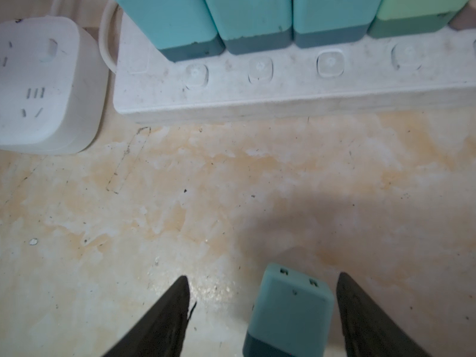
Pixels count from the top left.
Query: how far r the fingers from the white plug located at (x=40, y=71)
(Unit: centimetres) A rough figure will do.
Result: 21 centimetres
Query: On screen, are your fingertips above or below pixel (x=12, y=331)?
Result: above
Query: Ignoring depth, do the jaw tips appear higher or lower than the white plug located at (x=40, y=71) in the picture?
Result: lower
